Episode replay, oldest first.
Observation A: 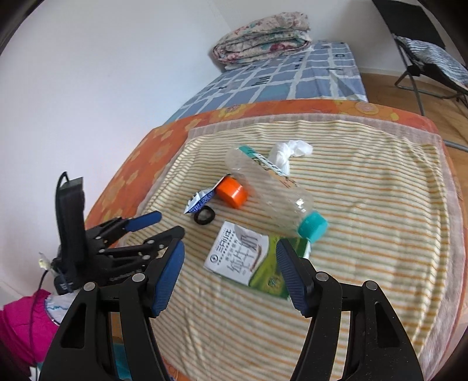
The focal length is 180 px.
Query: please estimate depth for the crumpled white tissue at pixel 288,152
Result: 10.0 inches
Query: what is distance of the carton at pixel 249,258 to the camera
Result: 7.1 inches
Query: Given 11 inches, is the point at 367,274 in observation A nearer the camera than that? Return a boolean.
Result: True
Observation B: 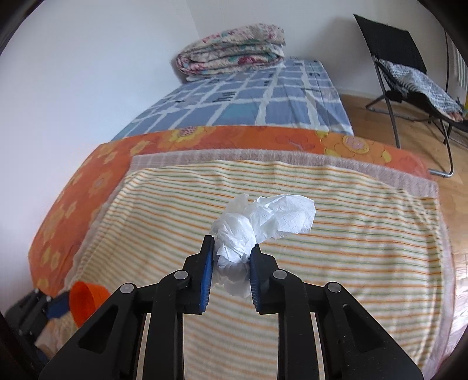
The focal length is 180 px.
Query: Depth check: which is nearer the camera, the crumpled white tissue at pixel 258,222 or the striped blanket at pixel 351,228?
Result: The crumpled white tissue
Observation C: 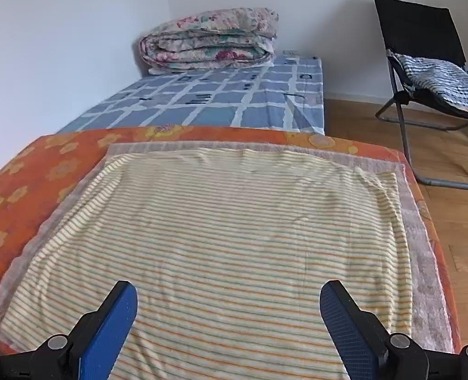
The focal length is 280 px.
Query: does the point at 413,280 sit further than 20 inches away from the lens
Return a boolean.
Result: False
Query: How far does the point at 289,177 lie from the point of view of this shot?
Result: 19.2 inches
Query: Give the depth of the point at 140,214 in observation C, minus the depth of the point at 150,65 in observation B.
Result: -15.4 inches
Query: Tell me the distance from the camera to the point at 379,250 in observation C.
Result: 13.6 inches
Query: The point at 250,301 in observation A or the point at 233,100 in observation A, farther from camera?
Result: The point at 233,100 in observation A
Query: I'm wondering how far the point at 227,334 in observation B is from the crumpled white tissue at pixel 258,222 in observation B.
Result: 5.1 inches
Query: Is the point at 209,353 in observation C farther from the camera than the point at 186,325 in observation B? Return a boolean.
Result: True
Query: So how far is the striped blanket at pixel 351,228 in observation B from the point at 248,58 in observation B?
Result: 44.3 inches
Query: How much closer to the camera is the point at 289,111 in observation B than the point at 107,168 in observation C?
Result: 4.1 inches
